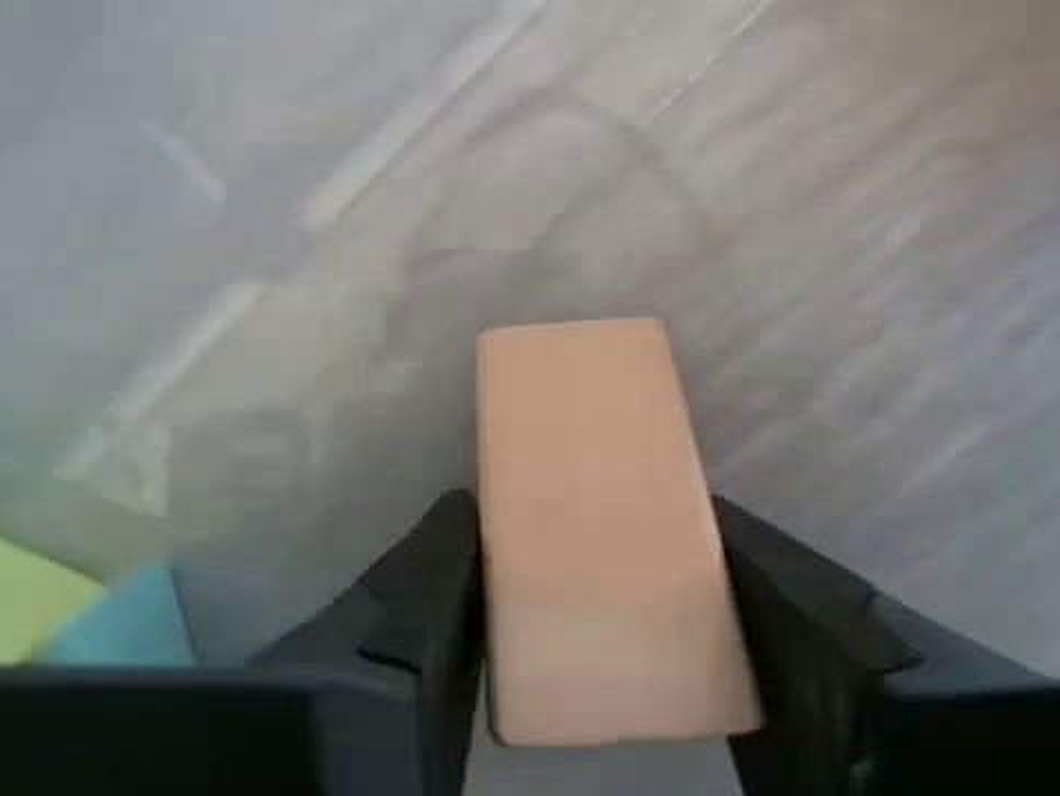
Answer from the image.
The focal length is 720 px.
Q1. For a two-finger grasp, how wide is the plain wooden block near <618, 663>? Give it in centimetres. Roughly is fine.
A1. 3 cm

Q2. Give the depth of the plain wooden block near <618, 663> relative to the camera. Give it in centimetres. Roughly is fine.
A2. 8 cm

